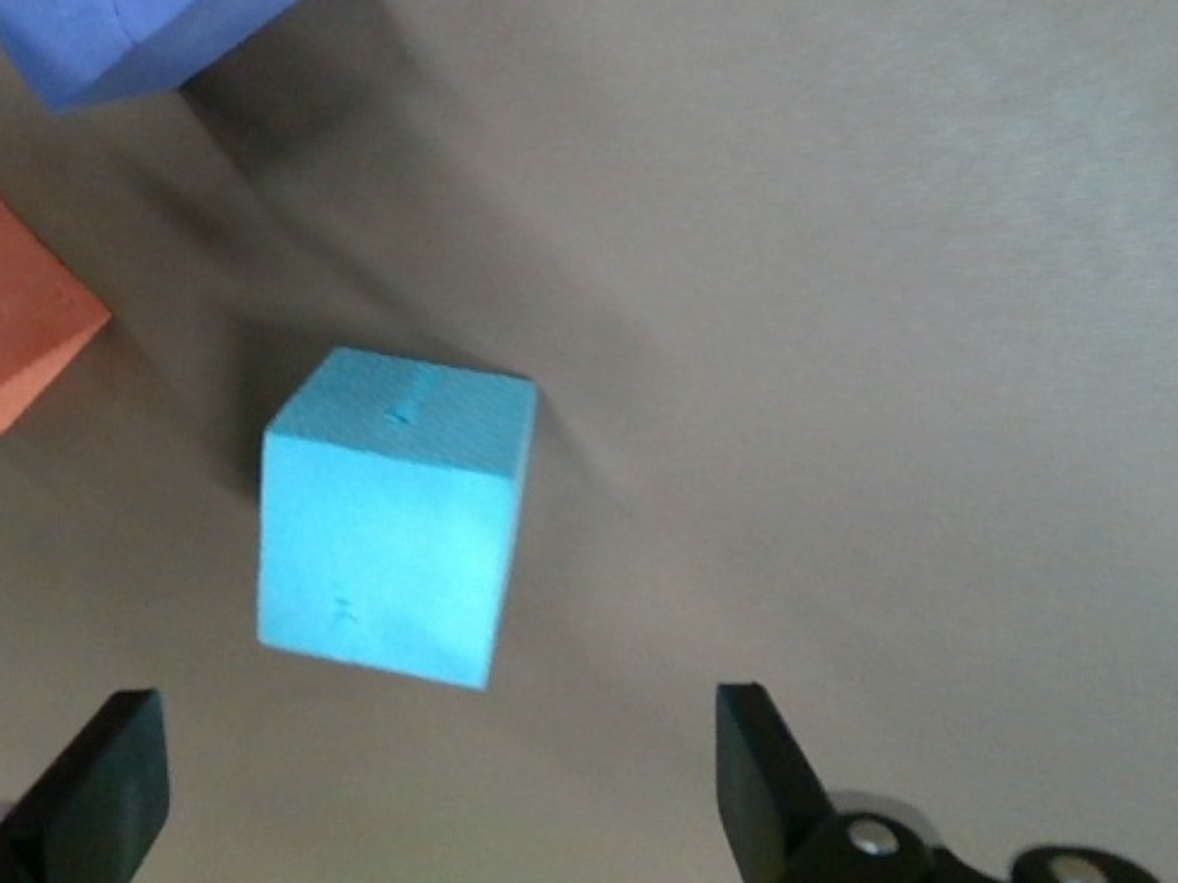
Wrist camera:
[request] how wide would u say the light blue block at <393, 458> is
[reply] ~5.9cm.
